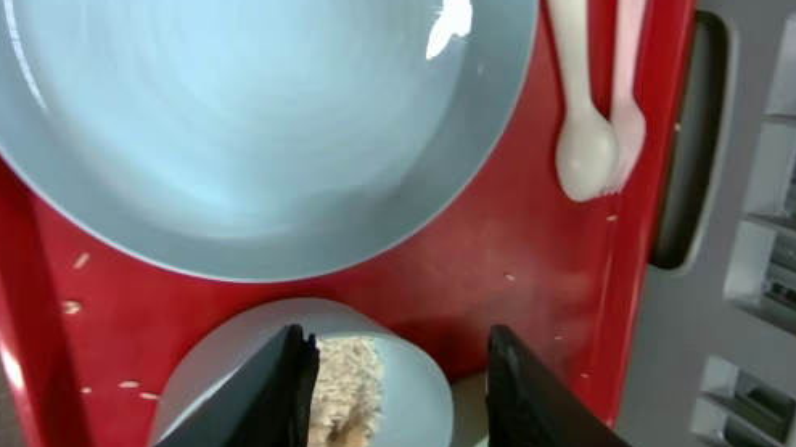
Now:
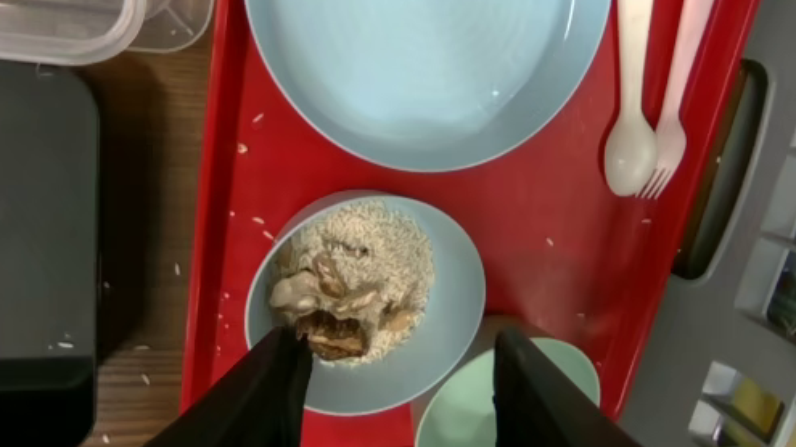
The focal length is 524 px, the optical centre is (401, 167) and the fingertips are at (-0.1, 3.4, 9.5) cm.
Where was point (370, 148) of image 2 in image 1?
[254, 259]
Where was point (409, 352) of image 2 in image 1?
out of view
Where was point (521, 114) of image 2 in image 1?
[453, 150]
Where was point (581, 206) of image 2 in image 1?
[538, 226]
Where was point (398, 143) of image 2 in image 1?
[293, 234]
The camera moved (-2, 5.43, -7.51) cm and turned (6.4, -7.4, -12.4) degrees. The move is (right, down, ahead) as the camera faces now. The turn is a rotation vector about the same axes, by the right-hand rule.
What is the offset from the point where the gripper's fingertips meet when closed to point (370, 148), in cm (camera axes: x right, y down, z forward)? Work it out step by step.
In image 1: (254, 259)
Lens distortion: small
With the camera's turn undone = (254, 259) rotated by (-6.4, 7.4, 12.4) degrees = (300, 290)
Parallax in y = 290 − 148 = 142 px
Pixels from centre = 290 − 167 = 123 px
Depth = (focal length × move down − pixels from centre × move ahead) ÷ parallax = (524 × 5.43 − 123 × (-7.51)) ÷ 142 = (2845.32 − (-923.73)) ÷ 142 = 3769.05 ÷ 142 = 26.5 cm
Right of the camera = (x − centre x) × depth ÷ focal length = (370 − 401) × 26.5 ÷ 524 = -1.6 cm
Down from the camera = (y − centre y) × depth ÷ focal length = (148 − 167) × 26.5 ÷ 524 = -1.0 cm
From the fingertips = (right, down, depth) − fingertips = (-1.6, -1.0, 26.5) − (-0.1, 3.4, 9.5) = (-1.5, -4.4, 17.0) cm
Is that point where the fingertips would close? no
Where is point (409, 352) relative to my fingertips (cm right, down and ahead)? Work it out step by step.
In image 1: out of view, so can't triangulate
Depth ≈ 29.3 cm
Right of the camera = (x − centre x) × depth ÷ focal length = (409 − 401) × 29.3 ÷ 524 = 0.4 cm
Down from the camera = (y − centre y) × depth ÷ focal length = (352 − 167) × 29.3 ÷ 524 = 10.3 cm
From the fingertips = (right, down, depth) − fingertips = (0.4, 10.3, 29.3) − (-0.1, 3.4, 9.5) = (0.5, 6.9, 19.8) cm
Is that point where the fingertips would close? no
